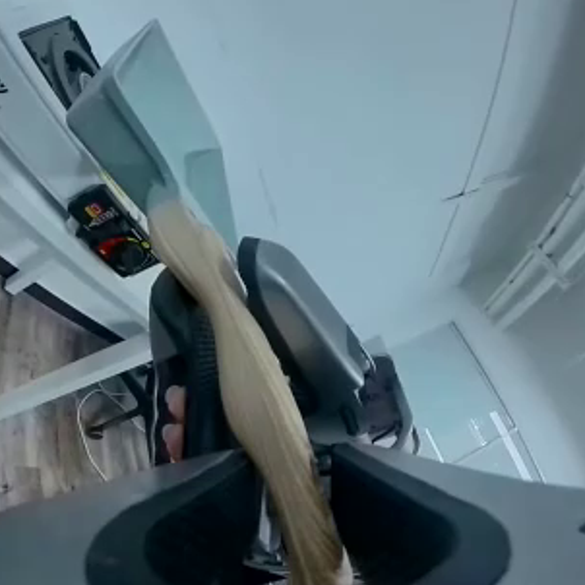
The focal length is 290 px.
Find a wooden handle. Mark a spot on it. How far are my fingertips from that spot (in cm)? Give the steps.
Where the fingertips would meet: at (306, 441), depth ~ 11.0 cm
Wooden handle: at (260, 409), depth ~ 9.9 cm
Ahead = object depth - fingertip depth = 9.9 - 11.0 = -1.1 cm
Right of the fingertips ~ -1.7 cm
Down from the fingertips ~ -1.7 cm
Distance = sqrt(ahead**2 + right**2 + down**2) = sqrt((-1.1)**2 + (-1.7)**2 + (-1.7)**2) = 2.6 cm
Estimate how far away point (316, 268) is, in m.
1.60
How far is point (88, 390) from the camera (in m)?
1.18
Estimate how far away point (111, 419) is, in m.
1.18
